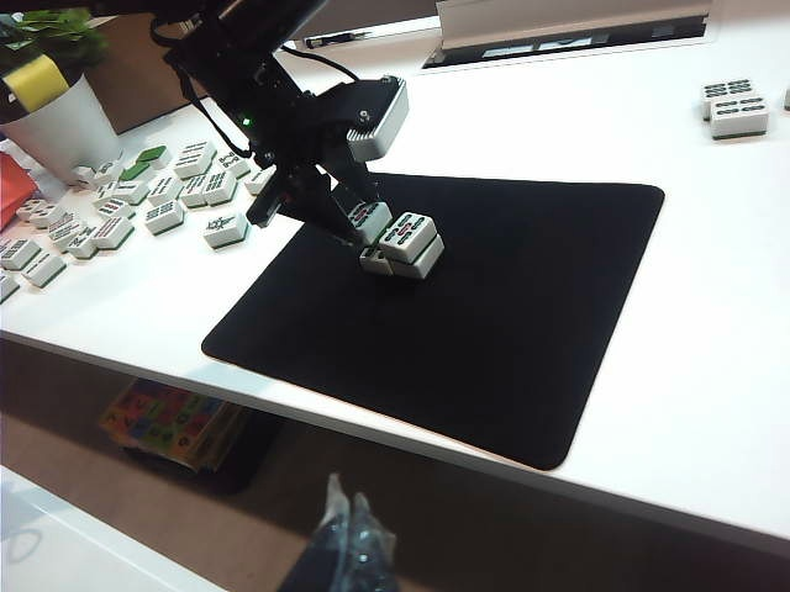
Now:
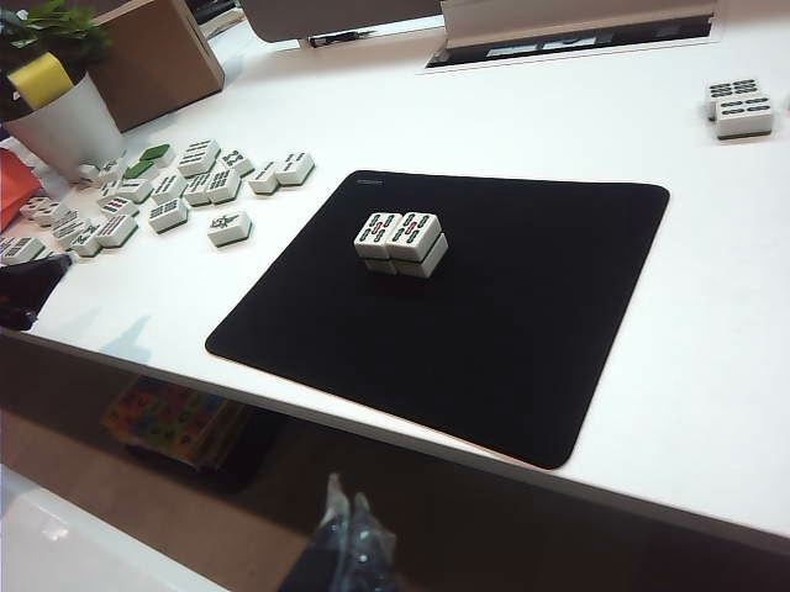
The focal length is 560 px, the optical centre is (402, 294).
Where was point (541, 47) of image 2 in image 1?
[537, 48]
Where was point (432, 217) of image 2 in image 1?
[428, 219]
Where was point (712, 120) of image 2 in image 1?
[707, 120]
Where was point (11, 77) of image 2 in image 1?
[7, 79]
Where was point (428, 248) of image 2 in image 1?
[421, 249]
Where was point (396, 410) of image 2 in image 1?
[392, 411]
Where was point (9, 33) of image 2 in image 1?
[4, 35]
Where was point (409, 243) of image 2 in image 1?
[399, 244]
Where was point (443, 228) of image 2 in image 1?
[439, 230]
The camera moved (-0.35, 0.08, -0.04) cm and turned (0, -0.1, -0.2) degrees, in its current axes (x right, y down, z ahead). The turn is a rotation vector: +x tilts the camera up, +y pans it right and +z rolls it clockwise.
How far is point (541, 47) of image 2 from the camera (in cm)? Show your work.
Match in image 1: (537, 48)
Lens distortion: small
Corrected for the turn = (537, 48) rotated by (0, 0.1, 0.2) degrees = (539, 48)
Disparity in x = 539 − 541 = -2 px, too small to triangulate
Estimated depth ≈ 76.9 cm
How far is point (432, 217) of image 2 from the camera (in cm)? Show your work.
Match in image 1: (428, 219)
Lens distortion: small
Corrected for the turn = (428, 219) rotated by (0, 0.1, 0.2) degrees = (429, 219)
Disparity in x = 429 − 432 = -3 px, too small to triangulate
Estimated depth ≈ 50.3 cm
